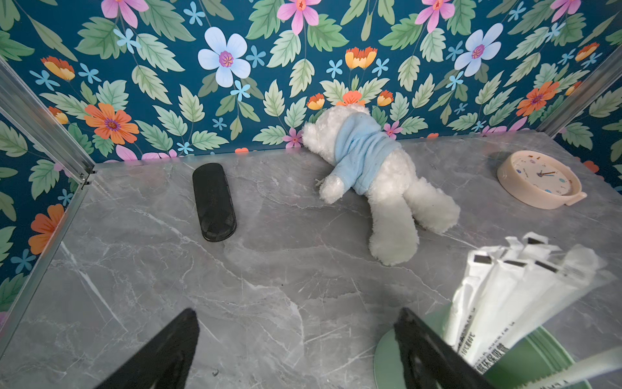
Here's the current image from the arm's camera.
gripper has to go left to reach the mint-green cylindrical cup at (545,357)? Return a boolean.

false

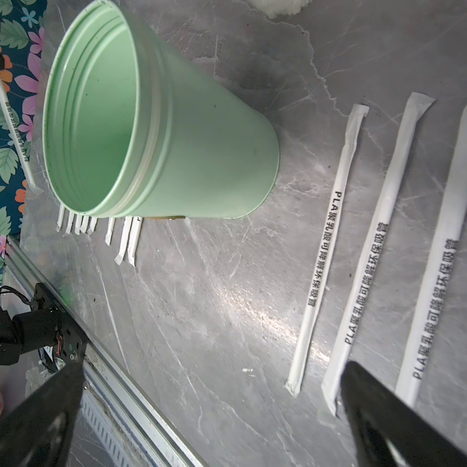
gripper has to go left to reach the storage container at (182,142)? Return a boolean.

true

